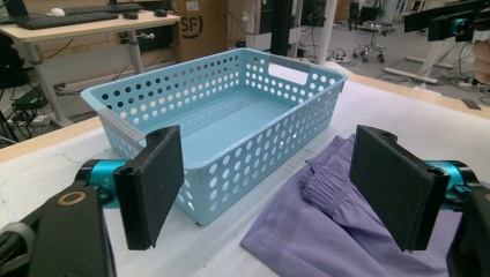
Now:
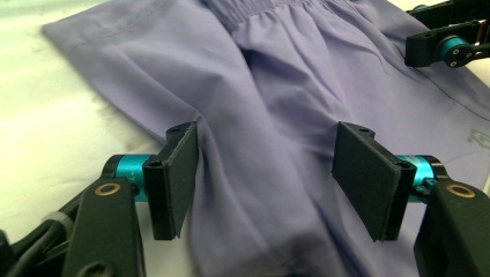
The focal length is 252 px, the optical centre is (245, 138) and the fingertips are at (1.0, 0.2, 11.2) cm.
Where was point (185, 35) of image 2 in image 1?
[314, 233]
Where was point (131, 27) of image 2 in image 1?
[281, 232]
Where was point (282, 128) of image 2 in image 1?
[391, 271]
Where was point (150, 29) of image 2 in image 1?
[294, 232]
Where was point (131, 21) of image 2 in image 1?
[280, 229]
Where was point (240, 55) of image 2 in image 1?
[346, 233]
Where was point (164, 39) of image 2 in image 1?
[305, 238]
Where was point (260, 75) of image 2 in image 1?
[363, 241]
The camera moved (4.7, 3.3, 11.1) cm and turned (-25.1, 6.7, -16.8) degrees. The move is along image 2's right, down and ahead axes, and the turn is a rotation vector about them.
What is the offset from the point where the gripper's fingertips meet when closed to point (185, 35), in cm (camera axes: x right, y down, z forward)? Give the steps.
In image 1: (314, 233)
Lens distortion: small
With the camera's turn undone = (314, 233) rotated by (25.1, -6.7, 16.8) degrees = (267, 129)
Shift in y = 129 - 35 = 94 px
Pixels from centre = 129 - 138 = -9 px
Depth = (focal length · move down - pixels from centre · move ahead) / shift = (252 · 3.3 - (-9) · 11.1) / 94 = (831.6 - (-99.9)) / 94 = 931.5 / 94 = 9.9 cm
Right of the camera = (x - centre x) · depth / focal length = (185 - 245) · 9.9 / 252 = -2.4 cm
Down from the camera = (y - centre y) · depth / focal length = (35 - 138) · 9.9 / 252 = -4.0 cm
From the fingertips = (right, down, depth) - fingertips = (-2.4, -4.0, 9.9) - (1.0, 0.2, 11.2) = (-3.4, -4.2, -1.3) cm
Would closing now pinch that exact spot? no
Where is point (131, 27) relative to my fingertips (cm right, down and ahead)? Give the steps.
In image 1: (281, 232)
Lens distortion: small
With the camera's turn undone = (281, 232) rotated by (25.1, -6.7, 16.8) degrees = (239, 120)
Shift in x = 239 - 131 = 108 px
Pixels from centre = 239 - 245 = -6 px
Depth = (focal length · move right - pixels from centre · move ahead) / shift = (252 · 4.7 - (-6) · 11.1) / 108 = (1184.4 - (-66.6)) / 108 = 1251 / 108 = 11.6 cm
Right of the camera = (x - centre x) · depth / focal length = (131 - 245) · 11.6 / 252 = -5.2 cm
Down from the camera = (y - centre y) · depth / focal length = (27 - 138) · 11.6 / 252 = -5.1 cm
From the fingertips = (right, down, depth) - fingertips = (-5.2, -5.1, 11.6) - (1.0, 0.2, 11.2) = (-6.2, -5.3, 0.4) cm
Would closing now pinch that exact spot? no
